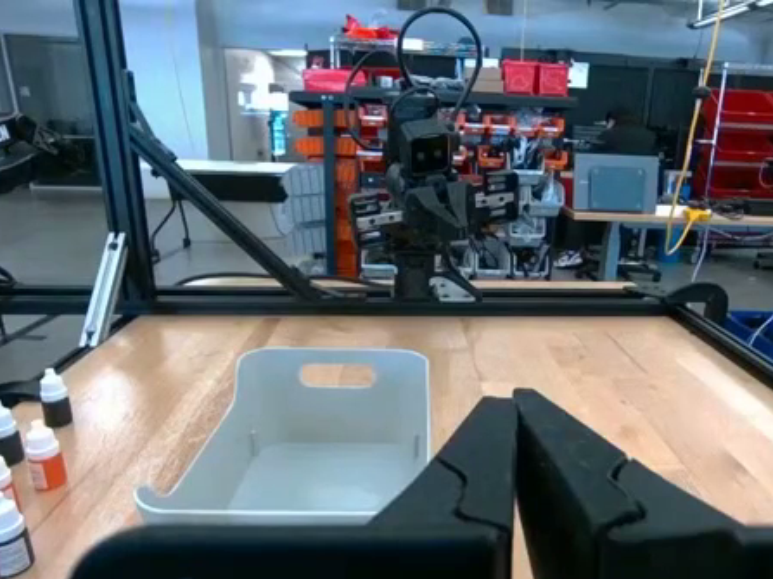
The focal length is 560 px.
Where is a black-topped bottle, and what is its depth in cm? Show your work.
Location: (52, 388)
Edge pixels: (50, 368), (60, 426)
Apparent size = √((60 − 50)² + (426 − 368)²) = 59 px
True size ≈ 4.9 cm
Depth = focal length × true size / apparent size = 560 × 4.9 / 59 = 46.5 cm
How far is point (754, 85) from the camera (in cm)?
486.7
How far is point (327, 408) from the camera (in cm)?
43.6
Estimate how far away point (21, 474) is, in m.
0.397
